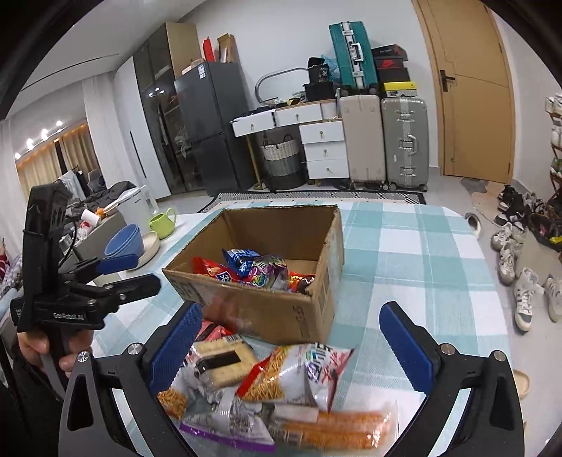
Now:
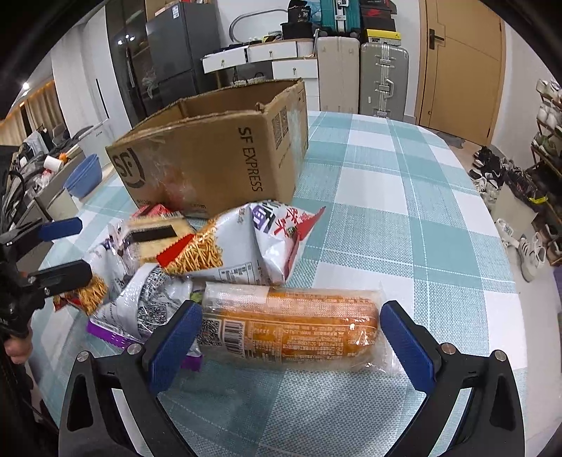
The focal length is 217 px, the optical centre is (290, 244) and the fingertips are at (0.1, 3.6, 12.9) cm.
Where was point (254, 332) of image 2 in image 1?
[307, 438]
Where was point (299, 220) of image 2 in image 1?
[338, 363]
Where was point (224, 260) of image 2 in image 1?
[286, 394]
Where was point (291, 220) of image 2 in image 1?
[332, 365]
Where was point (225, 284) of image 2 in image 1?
[286, 406]
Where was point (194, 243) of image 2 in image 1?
[264, 383]
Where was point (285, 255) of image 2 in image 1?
[329, 394]
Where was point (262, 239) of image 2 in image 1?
[313, 386]
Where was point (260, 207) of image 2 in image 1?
[311, 363]
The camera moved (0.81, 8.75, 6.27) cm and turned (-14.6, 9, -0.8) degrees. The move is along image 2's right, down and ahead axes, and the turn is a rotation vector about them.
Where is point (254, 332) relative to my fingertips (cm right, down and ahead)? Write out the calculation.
In image 1: (307, 438)
Lens distortion: too large to triangulate
Estimated depth ~ 11.6 cm
Right of the camera ~ -2.1 cm
Down from the camera ~ 5.0 cm
Offset = (right, down, depth) - fingertips = (-2.1, 5.0, 11.6) - (0.1, 3.6, 12.9) = (-2.2, 1.4, -1.3) cm
Between the fingers? maybe
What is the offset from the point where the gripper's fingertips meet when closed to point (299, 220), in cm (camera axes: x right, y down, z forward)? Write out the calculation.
In image 1: (338, 363)
Lens distortion: too large to triangulate
Estimated depth ~ 15.9 cm
Right of the camera = (x - centre x) * depth / focal length = (299 - 290) * 15.9 / 217 = 0.7 cm
Down from the camera = (y - centre y) * depth / focal length = (220 - 244) * 15.9 / 217 = -1.8 cm
Offset = (right, down, depth) - fingertips = (0.7, -1.8, 15.9) - (0.1, 3.6, 12.9) = (0.6, -5.4, 3.0) cm
Between the fingers? no
